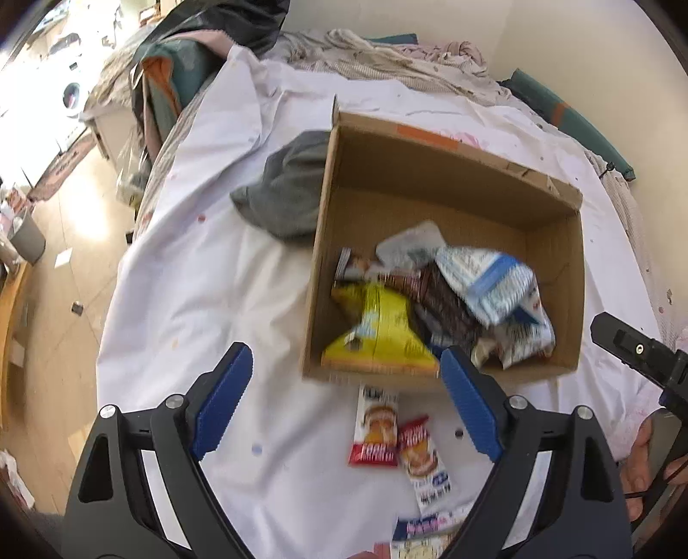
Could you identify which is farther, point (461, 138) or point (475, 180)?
point (461, 138)

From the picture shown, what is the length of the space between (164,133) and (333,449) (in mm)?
567

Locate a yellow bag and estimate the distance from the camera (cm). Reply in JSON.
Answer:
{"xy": [379, 331], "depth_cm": 19.4}

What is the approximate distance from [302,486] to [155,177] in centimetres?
45.1

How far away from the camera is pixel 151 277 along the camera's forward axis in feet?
0.803

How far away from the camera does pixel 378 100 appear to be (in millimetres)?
570

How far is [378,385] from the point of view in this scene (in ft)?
0.533

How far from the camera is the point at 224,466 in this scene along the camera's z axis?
0.171 metres

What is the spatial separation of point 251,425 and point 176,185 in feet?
1.051

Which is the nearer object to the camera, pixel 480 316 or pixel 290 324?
pixel 480 316

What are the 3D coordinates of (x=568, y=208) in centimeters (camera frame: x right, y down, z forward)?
(24.7, -7.5, 20.9)

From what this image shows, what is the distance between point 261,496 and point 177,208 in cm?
32.4

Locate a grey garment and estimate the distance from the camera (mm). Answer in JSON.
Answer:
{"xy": [288, 189], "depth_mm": 302}

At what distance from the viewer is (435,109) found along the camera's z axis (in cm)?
59.2

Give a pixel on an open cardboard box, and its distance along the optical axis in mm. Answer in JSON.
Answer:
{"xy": [555, 207], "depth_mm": 216}

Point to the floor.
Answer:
(65, 258)

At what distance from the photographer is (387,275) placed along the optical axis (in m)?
0.232

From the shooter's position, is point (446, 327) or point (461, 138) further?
point (461, 138)

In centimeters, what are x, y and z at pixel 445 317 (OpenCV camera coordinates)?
(9.2, 3.9, 23.0)

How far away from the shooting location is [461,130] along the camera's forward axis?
0.529 metres

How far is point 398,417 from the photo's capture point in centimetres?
22.0
